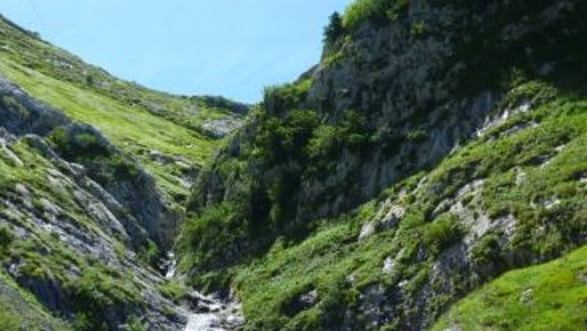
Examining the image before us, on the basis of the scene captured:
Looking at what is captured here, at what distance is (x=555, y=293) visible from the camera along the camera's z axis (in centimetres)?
3944

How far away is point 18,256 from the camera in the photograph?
62.6 meters

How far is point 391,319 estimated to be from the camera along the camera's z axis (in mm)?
51151

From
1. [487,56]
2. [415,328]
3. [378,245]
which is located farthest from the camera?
[487,56]

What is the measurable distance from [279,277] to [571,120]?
28386 mm

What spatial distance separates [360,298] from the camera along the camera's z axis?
5424cm

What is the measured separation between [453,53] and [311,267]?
2646 centimetres

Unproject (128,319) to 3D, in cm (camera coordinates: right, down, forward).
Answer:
(-1515, 1411, 6474)

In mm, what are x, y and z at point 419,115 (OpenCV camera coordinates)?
(12256, -4752, 71852)

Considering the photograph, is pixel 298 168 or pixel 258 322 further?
pixel 298 168

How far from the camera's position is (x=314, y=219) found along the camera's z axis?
73.3 m

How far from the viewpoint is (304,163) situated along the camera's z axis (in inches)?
3106

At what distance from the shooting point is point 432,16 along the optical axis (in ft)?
255

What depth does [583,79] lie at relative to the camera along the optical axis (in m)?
61.1

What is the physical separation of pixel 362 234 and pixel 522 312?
80.1ft

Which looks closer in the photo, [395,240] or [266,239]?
[395,240]

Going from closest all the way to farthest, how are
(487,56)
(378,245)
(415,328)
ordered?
(415,328)
(378,245)
(487,56)

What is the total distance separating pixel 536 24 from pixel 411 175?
770 inches

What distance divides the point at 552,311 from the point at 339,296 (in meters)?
20.3

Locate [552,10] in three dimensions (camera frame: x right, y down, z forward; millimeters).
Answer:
(24467, -14581, 71420)

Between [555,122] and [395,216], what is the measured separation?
46.7 ft

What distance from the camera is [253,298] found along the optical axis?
66286 mm

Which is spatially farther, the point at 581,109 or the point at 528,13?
the point at 528,13
